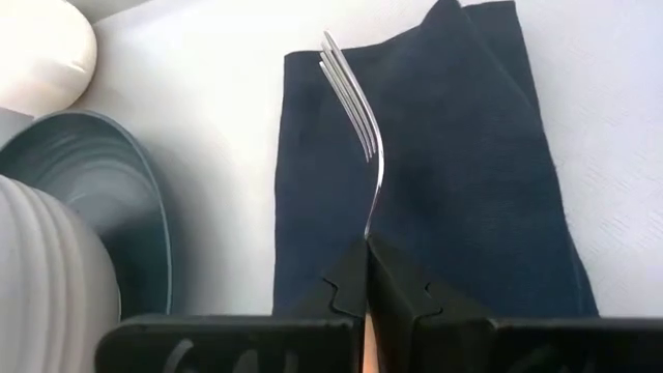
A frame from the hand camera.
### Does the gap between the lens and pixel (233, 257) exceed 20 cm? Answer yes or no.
no

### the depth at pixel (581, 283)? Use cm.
10.0 cm

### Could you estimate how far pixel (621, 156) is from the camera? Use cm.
11.1 cm

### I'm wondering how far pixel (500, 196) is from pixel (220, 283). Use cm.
13.0 cm

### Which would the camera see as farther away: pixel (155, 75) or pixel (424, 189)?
pixel (155, 75)

